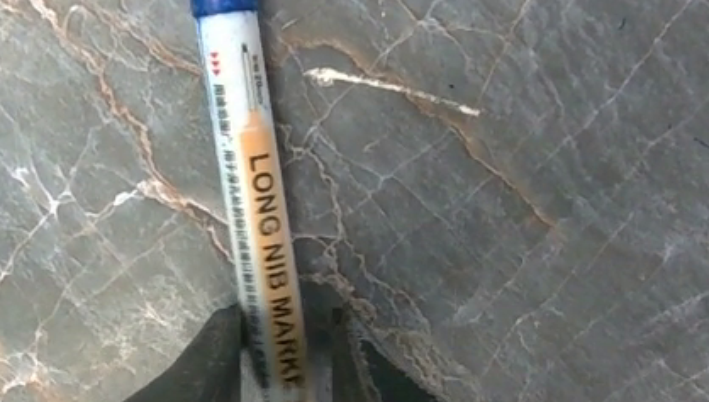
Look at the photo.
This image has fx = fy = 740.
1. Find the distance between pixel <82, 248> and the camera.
0.146 meters
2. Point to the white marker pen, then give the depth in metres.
<258, 168>, 0.132 meters
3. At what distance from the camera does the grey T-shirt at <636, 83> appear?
No grey T-shirt in view
